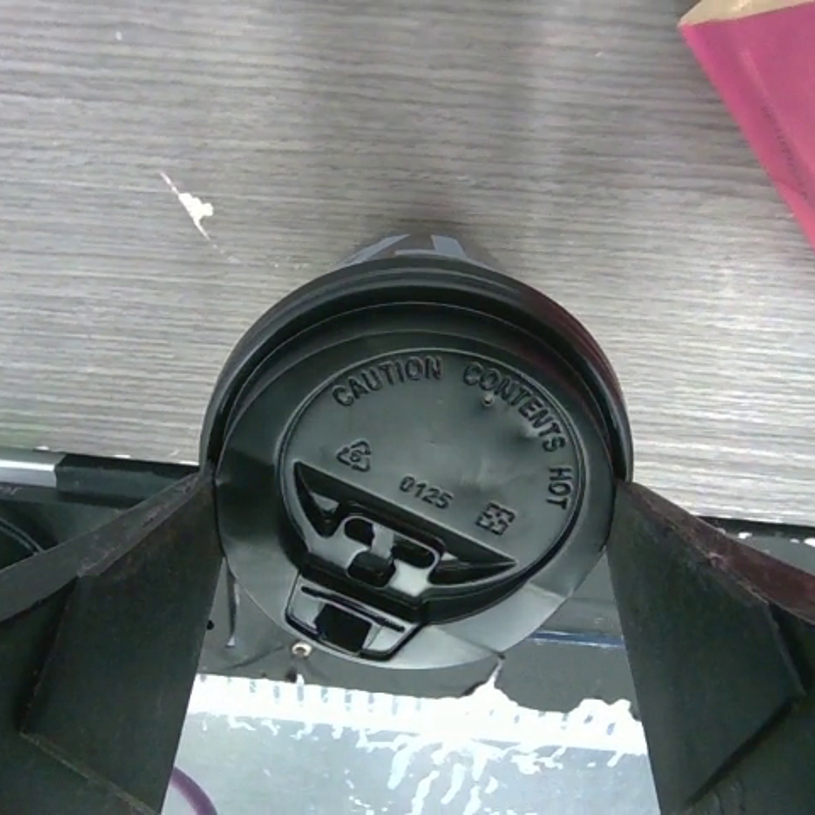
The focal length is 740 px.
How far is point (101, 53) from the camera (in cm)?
22.0
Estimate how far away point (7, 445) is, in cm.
28.6
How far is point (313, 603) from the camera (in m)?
0.15
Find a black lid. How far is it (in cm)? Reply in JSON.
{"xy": [416, 433], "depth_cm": 13.4}
